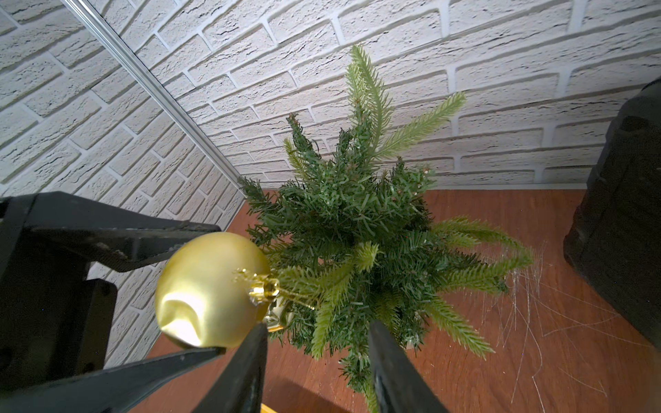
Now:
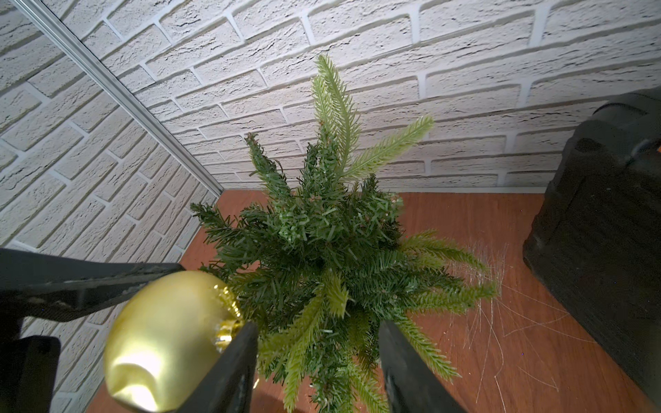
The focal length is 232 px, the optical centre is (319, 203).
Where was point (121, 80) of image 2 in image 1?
[166, 87]
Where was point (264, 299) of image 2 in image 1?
[303, 259]
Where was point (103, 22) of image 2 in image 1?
[154, 35]
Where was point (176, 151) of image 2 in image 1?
[211, 152]
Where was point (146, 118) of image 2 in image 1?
[186, 122]
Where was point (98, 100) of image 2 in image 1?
[146, 105]
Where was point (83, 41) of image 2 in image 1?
[136, 54]
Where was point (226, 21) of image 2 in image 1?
[262, 27]
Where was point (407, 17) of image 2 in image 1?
[436, 11]
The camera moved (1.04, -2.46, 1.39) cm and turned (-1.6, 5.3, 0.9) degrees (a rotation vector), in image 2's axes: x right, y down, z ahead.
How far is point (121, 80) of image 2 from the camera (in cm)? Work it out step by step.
Same point in image 1: (166, 87)
Lens distortion: small, but non-square pixels can throw off triangulation
Depth by eye ≈ 61.9 cm
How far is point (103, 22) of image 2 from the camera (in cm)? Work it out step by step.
Same point in image 1: (154, 35)
Lens distortion: small, but non-square pixels can throw off triangulation
Depth by eye ≈ 50.0 cm
